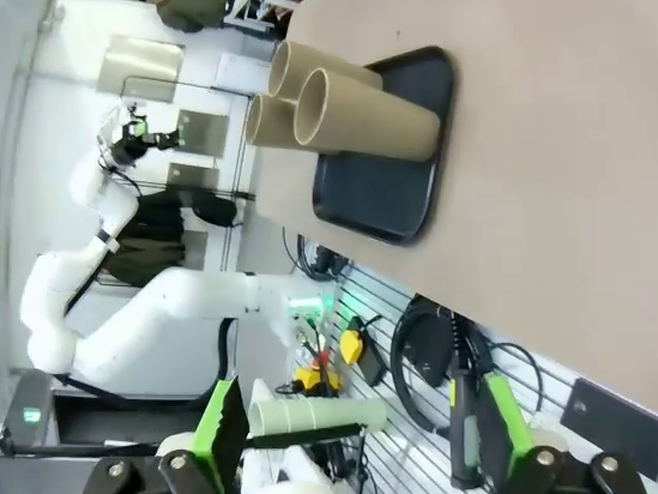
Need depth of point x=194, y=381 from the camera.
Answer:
Approx. 4.36 m
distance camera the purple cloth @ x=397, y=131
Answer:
No purple cloth in view
